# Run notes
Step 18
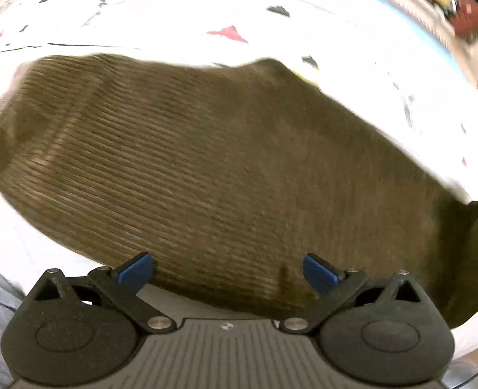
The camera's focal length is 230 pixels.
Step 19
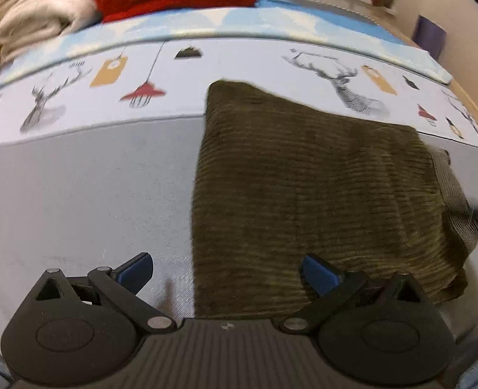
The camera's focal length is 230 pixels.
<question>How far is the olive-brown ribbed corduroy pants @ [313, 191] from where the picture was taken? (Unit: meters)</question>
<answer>0.201</answer>
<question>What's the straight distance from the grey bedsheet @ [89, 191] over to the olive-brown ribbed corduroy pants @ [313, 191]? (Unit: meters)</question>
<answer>0.244</answer>
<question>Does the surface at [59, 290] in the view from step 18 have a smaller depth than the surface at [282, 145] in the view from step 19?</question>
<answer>yes</answer>
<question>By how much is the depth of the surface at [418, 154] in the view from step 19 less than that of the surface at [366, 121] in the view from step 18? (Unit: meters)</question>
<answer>0.045</answer>
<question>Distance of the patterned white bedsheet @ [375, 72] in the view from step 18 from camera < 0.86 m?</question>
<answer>yes</answer>
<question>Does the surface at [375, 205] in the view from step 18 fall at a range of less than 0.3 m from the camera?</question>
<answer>yes</answer>
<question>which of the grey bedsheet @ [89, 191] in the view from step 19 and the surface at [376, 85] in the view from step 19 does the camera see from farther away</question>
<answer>surface at [376, 85] in the view from step 19</answer>
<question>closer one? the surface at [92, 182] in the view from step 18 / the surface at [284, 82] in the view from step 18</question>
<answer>surface at [92, 182] in the view from step 18</answer>
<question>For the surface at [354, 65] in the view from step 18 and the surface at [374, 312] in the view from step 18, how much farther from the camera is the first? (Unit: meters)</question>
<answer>0.285</answer>
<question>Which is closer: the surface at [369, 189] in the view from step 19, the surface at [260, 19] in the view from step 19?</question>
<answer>surface at [369, 189] in the view from step 19</answer>
